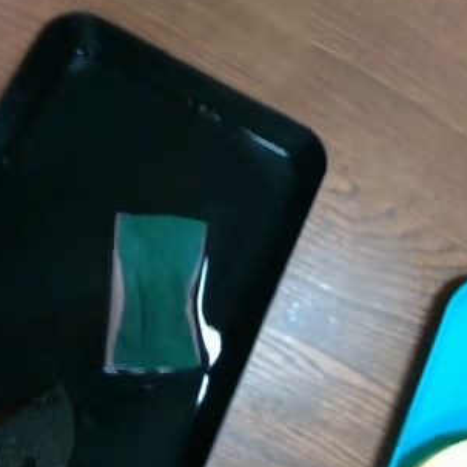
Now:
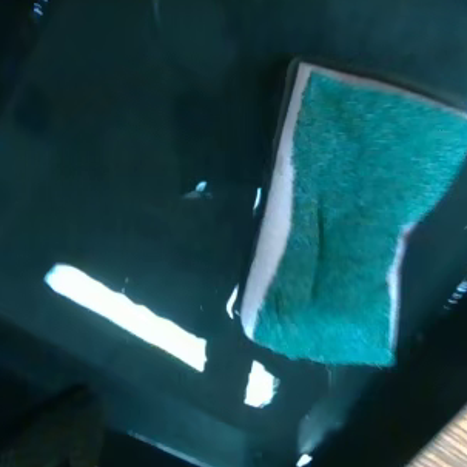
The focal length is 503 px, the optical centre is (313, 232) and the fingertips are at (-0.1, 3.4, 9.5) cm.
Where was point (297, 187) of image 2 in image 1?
[123, 269]
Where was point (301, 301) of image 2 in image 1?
[136, 334]
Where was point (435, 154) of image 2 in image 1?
[187, 241]
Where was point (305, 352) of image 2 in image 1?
[146, 364]
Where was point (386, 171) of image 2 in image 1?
[165, 253]
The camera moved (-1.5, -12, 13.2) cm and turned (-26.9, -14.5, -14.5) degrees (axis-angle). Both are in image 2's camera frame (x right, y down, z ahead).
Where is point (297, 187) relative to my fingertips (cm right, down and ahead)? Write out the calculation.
Same point in image 1: (123, 269)
Lens distortion: small
Corrected for the turn = (123, 269) rotated by (26.9, 14.5, 14.5) degrees = (276, -8)
Shift in y = -8 − 187 = -195 px
Pixels from centre = -8 − 232 = -240 px
Depth = (focal length × move down − pixels from centre × move ahead) / shift = (503 × (-12) − (-240) × 13.2) / (-195) = (-6036 − (-3168)) / (-195) = -2868 / (-195) = 14.7 cm
Right of the camera = (x − centre x) × depth / focal length = (297 − 313) × 14.7 / 503 = -0.5 cm
Down from the camera = (y − centre y) × depth / focal length = (187 − 232) × 14.7 / 503 = -1.3 cm
Offset = (right, down, depth) − fingertips = (-0.5, -1.3, 14.7) − (-0.1, 3.4, 9.5) = (-0.4, -4.7, 5.2) cm
If I closed now, would that point be between the fingertips? no
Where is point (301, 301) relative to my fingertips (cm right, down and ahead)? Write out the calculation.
Same point in image 1: (136, 334)
Lens distortion: small
Corrected for the turn = (136, 334) rotated by (26.9, 14.5, 14.5) degrees = (278, 64)
Shift in y = 64 − 301 = -237 px
Pixels from centre = 64 − 232 = -168 px
Depth = (focal length × move down − pixels from centre × move ahead) / shift = (503 × (-12) − (-168) × 13.2) / (-237) = (-6036 − (-2217.6)) / (-237) = -3818.4 / (-237) = 16.1 cm
Right of the camera = (x − centre x) × depth / focal length = (301 − 313) × 16.1 / 503 = -0.4 cm
Down from the camera = (y − centre y) × depth / focal length = (301 − 232) × 16.1 / 503 = 2.2 cm
Offset = (right, down, depth) − fingertips = (-0.4, 2.2, 16.1) − (-0.1, 3.4, 9.5) = (-0.3, -1.2, 6.6) cm
If I closed now, would that point be between the fingertips? no
